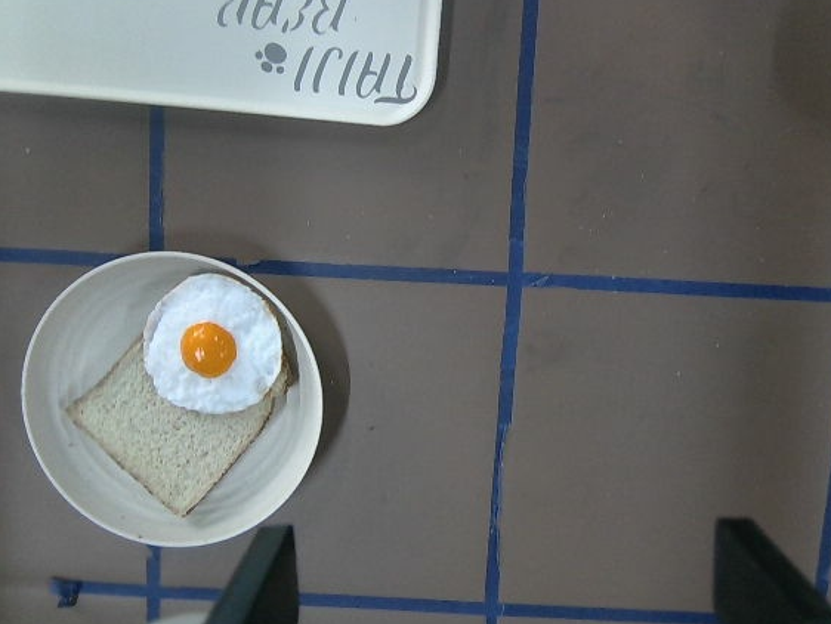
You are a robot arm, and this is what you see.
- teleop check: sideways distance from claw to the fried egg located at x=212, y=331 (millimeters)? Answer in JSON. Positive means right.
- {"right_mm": -166}
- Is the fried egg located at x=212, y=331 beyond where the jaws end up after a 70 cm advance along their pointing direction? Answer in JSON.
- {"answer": false}
